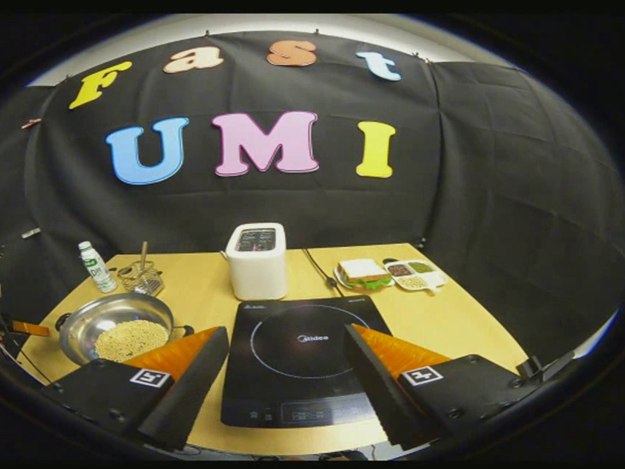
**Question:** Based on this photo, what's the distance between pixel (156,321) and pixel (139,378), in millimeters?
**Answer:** My estimate is 391 millimeters.

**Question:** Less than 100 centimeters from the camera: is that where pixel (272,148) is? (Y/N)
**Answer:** Y.

